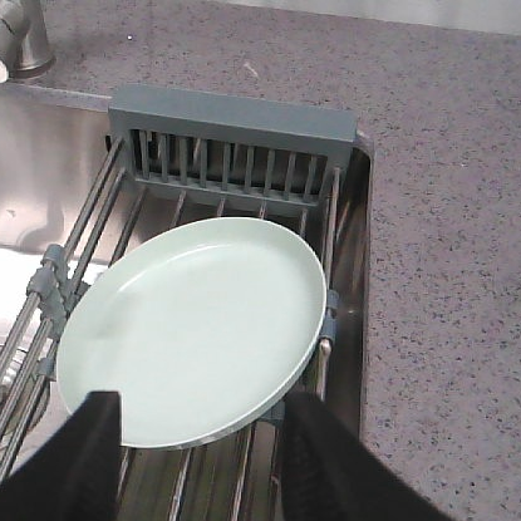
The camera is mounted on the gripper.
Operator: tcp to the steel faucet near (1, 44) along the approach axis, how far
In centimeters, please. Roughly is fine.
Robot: Roughly 36 centimeters ahead of the tips.
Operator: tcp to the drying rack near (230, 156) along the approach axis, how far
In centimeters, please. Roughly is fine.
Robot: Roughly 37 centimeters ahead of the tips.
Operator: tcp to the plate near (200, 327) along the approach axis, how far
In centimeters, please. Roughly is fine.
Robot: Roughly 24 centimeters ahead of the tips.
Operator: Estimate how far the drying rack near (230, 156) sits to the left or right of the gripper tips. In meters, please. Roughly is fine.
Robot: 0.02 meters to the right, approximately.
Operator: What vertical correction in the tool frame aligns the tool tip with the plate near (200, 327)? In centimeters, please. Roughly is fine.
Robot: The gripper's vertical error to the plate near (200, 327), expressed in its own frame, is 10 centimeters down.
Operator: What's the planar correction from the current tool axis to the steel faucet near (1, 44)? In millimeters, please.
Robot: The gripper should go 139 millimeters to the left and 66 millimeters up.
